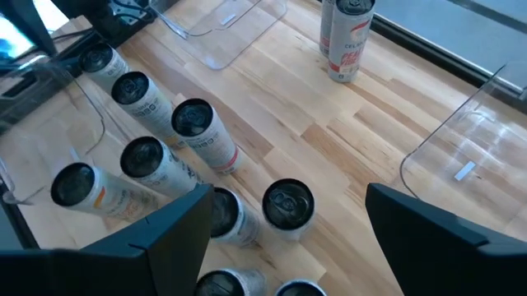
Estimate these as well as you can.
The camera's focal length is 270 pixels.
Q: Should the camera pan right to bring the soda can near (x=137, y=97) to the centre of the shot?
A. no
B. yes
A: A
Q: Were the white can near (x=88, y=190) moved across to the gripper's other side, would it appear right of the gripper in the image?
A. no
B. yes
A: B
